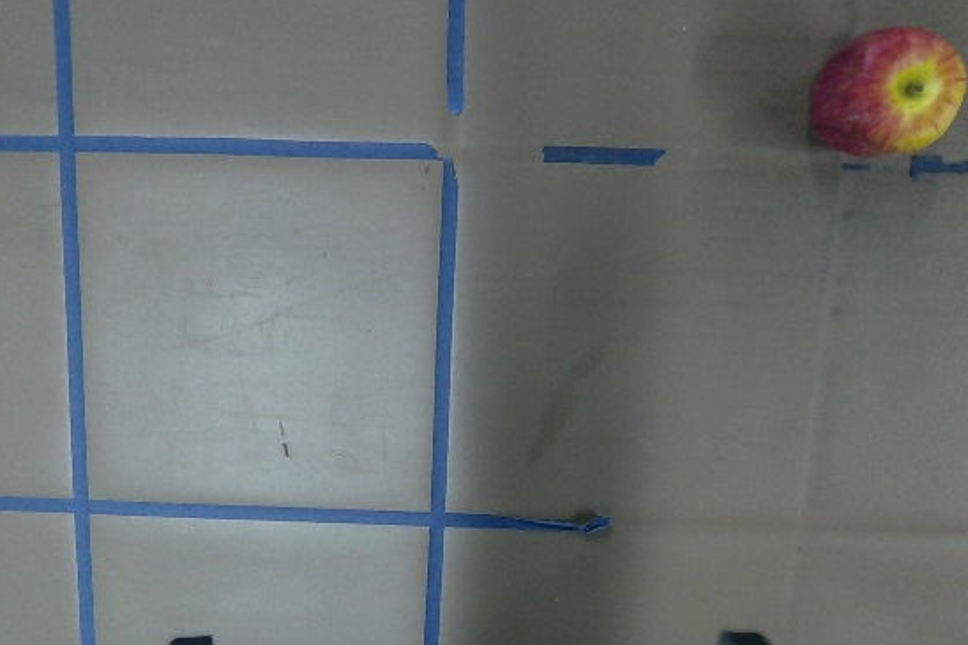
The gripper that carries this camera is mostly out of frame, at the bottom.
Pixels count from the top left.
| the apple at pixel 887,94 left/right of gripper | right |
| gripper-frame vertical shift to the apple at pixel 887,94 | up by 0.163m |
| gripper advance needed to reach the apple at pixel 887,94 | 0.290m |
